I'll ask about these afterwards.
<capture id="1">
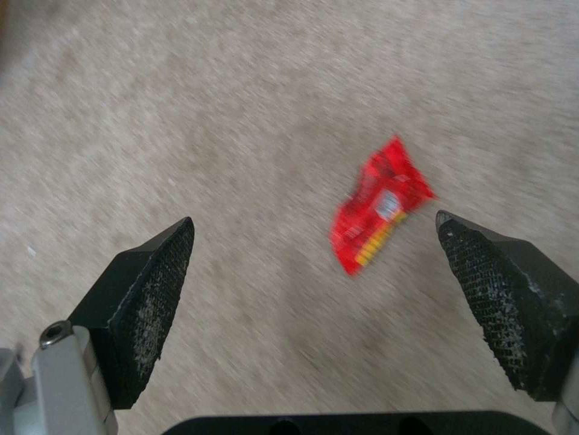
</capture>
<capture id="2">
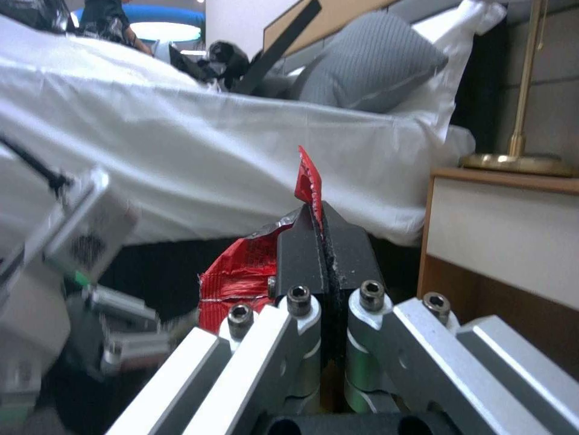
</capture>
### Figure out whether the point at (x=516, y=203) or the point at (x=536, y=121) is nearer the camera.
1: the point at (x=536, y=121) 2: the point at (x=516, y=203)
2

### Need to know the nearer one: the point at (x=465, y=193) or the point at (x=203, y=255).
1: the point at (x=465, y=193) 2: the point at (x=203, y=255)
2

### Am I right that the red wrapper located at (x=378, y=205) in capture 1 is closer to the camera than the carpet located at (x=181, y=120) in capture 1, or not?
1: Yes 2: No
1

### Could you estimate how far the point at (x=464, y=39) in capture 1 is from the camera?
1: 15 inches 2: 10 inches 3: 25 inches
2

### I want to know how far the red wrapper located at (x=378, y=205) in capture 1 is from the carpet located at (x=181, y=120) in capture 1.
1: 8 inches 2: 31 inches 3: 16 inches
1

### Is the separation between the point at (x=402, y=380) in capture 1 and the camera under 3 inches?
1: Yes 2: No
2

